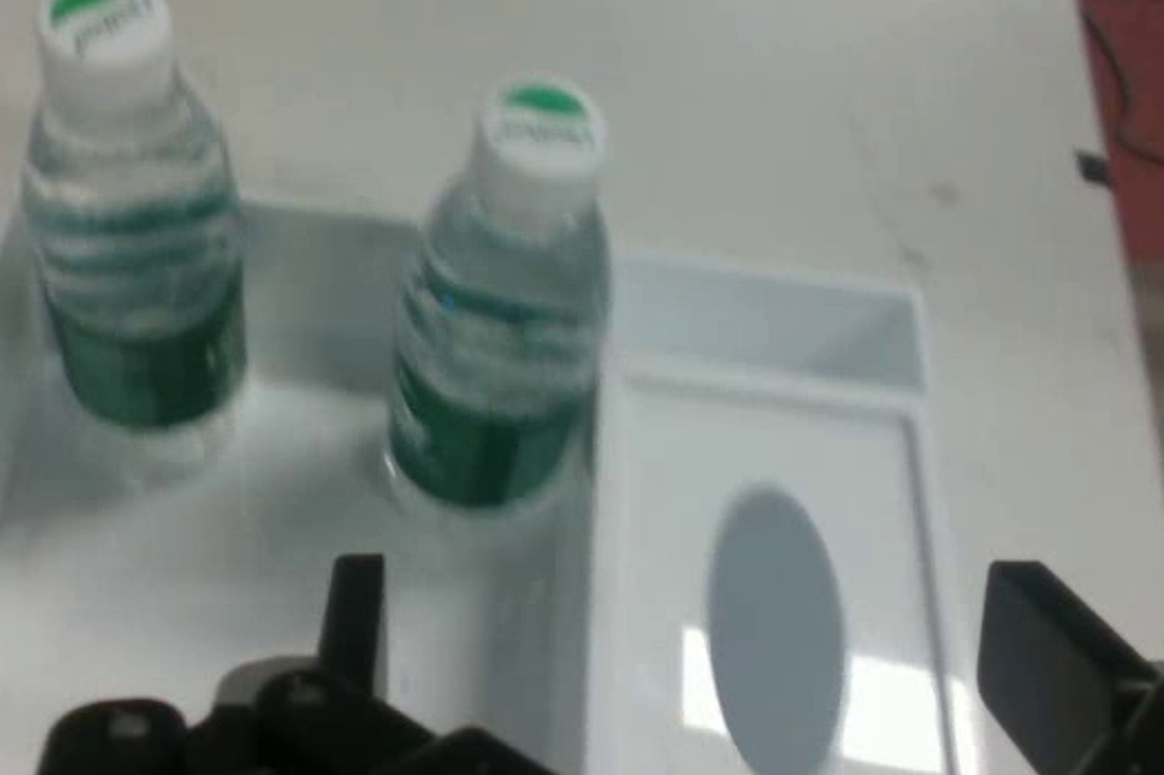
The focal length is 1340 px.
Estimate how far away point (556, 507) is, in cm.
46.3
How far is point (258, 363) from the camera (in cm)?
48.1
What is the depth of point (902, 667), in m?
0.39
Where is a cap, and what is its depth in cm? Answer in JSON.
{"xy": [105, 21], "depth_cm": 31.7}
